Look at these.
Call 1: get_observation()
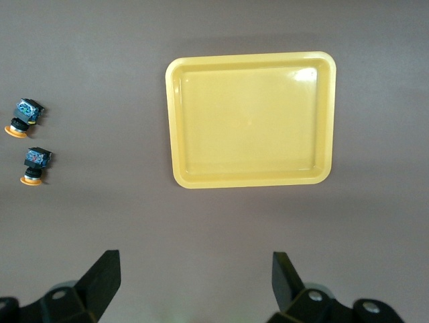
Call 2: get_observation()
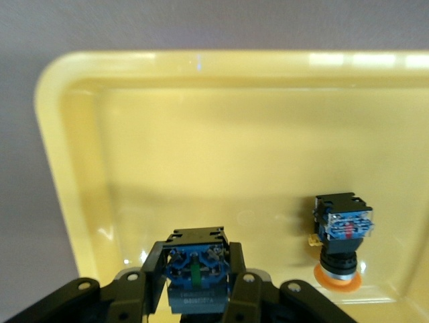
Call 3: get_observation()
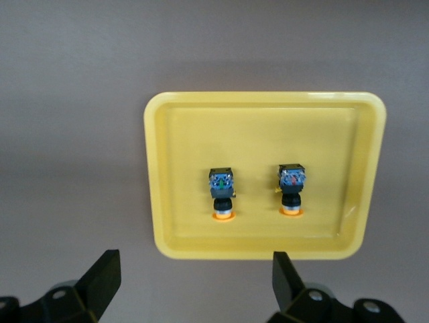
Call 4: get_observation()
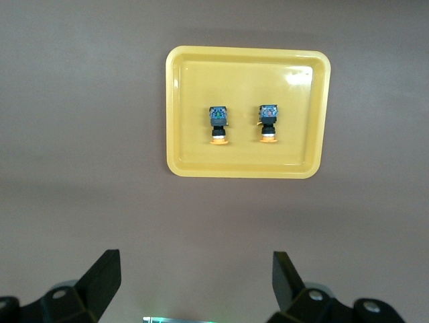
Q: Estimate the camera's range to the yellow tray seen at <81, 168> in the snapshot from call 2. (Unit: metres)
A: 0.181
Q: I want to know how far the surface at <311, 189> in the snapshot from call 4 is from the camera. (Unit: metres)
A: 0.603
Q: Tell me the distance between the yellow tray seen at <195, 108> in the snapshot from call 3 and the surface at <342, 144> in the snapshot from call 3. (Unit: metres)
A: 0.229
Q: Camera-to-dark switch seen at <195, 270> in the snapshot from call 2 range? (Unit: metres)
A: 0.143
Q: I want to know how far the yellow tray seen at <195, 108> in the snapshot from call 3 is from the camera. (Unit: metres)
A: 0.380
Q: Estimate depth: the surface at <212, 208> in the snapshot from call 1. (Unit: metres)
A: 0.592
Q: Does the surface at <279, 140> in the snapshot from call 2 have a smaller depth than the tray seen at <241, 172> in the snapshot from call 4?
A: Yes.
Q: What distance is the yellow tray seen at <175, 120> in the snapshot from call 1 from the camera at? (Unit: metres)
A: 0.528
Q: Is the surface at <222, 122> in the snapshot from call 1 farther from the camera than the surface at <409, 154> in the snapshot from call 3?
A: Yes.
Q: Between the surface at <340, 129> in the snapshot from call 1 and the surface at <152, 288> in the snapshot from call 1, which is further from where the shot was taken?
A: surface at <152, 288> in the snapshot from call 1
